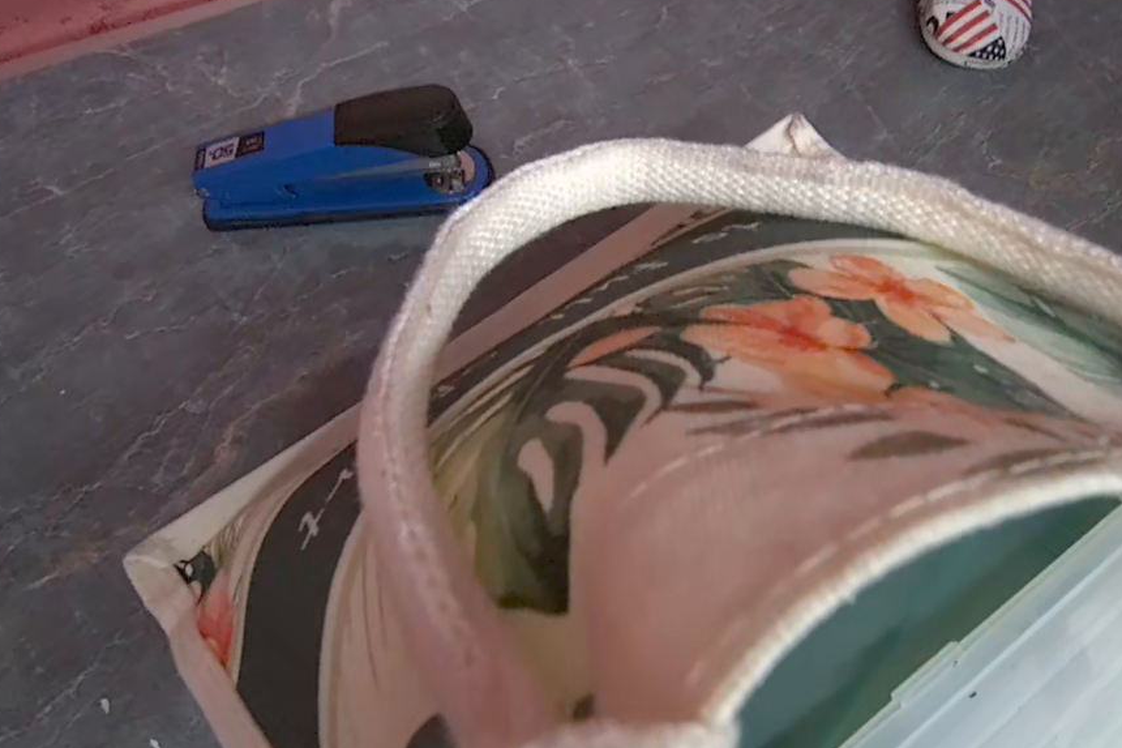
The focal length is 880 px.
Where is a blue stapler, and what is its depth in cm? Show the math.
Pixel: (376, 157)
Opposite edges: (193, 172), (471, 144)
Size in the image = sqrt((471 - 193)^2 + (172 - 144)^2) = 279 px
True size ≈ 14.4 cm
Distance = focal length * true size / size in the image = 880 * 14.4 / 279 = 45.4 cm
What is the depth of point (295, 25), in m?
0.54
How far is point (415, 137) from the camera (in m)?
0.44
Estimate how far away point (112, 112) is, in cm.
51.9
